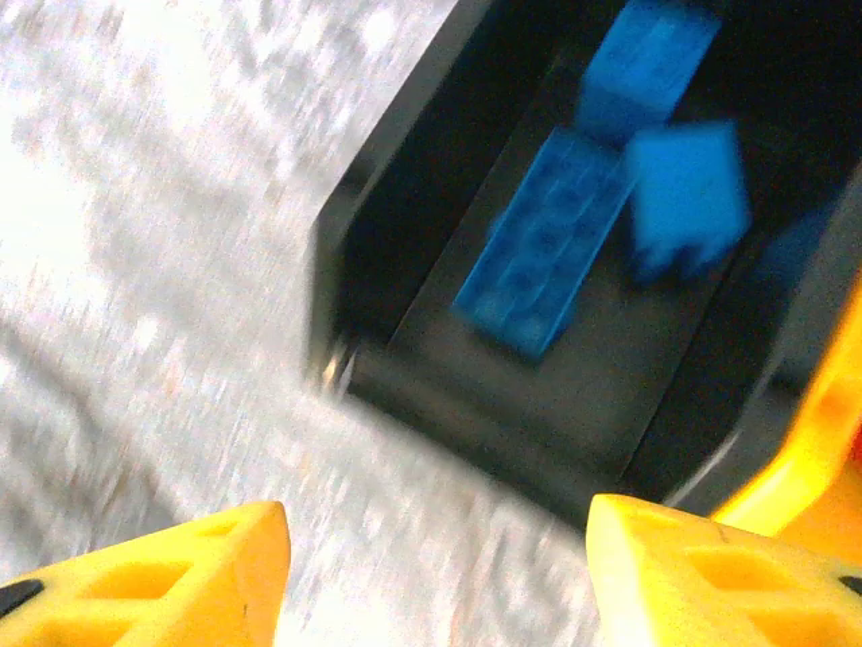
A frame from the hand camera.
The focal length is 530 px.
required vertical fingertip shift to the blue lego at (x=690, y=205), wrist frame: Up 3.4 centimetres
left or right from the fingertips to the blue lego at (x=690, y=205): Right
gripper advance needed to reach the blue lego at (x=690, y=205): 10.0 centimetres
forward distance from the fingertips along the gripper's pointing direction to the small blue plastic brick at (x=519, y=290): 8.6 centimetres
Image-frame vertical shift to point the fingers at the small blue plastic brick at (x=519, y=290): Up
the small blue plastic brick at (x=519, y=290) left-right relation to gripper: Right
